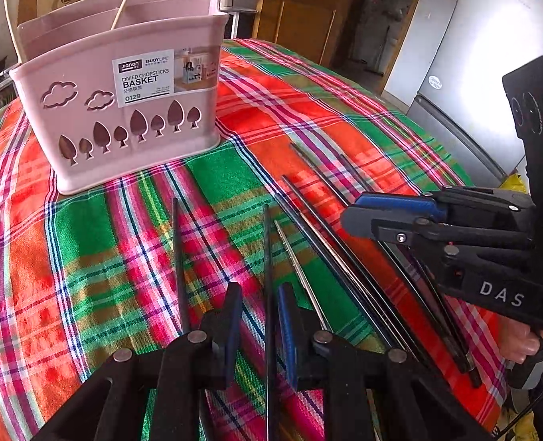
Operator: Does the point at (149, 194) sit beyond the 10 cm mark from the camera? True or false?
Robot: true
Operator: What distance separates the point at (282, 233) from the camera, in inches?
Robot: 6.1
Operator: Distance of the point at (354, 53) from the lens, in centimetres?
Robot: 275.0
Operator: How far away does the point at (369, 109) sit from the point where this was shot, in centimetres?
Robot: 30.2
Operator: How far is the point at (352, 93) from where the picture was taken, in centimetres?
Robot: 32.6
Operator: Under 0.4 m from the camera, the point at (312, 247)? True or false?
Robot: true
